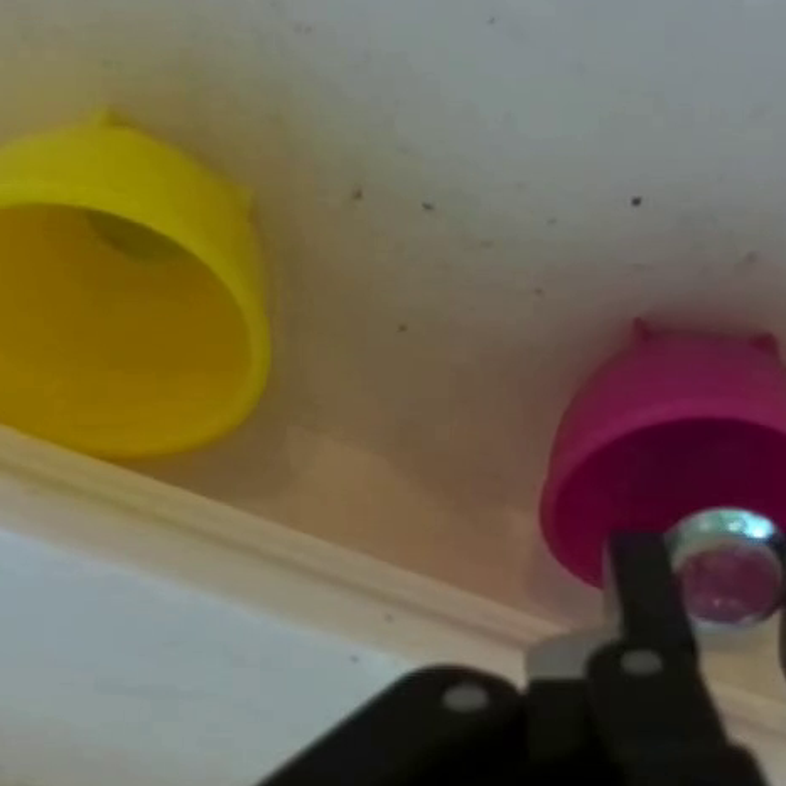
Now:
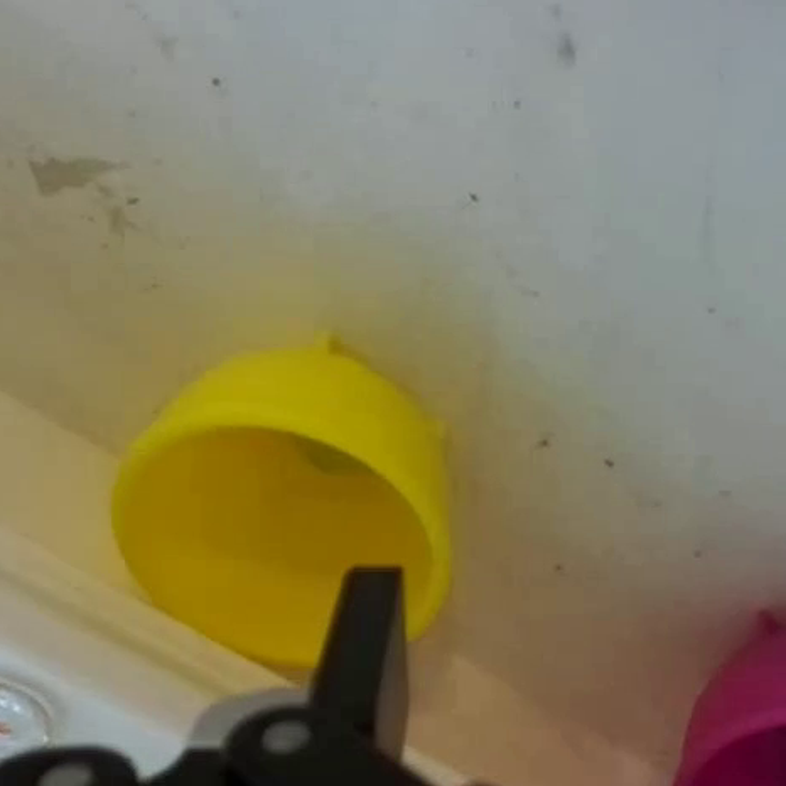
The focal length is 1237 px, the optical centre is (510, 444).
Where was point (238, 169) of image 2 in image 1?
out of view
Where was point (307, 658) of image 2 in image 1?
[145, 448]
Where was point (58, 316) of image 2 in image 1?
out of view
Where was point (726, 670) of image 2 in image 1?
[577, 400]
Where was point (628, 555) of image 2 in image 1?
[469, 303]
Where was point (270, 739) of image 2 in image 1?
on the gripper
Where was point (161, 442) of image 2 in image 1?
out of view
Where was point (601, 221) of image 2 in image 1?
out of view
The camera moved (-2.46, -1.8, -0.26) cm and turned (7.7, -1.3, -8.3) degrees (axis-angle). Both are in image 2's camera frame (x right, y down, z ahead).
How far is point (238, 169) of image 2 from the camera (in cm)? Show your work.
Match in image 1: out of view, so can't triangulate
Depth ≈ 20.5 cm
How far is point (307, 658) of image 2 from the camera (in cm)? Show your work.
Match in image 1: (145, 448)
Lens distortion: small
Without the rotation = (145, 448) rotated by (-7.7, 1.3, 8.3) degrees = (164, 563)
Parallax in x = 164 - 307 = -143 px
Pixels from centre = 164 - 510 = -346 px
Depth = (focal length * move right - pixels from centre * move ahead) / parallax = (1237 * (-2.46) - (-346) * (-0.26)) / (-143) = (-3043.02 - 89.96) / (-143) = -3132.98 / (-143) = 21.9 cm
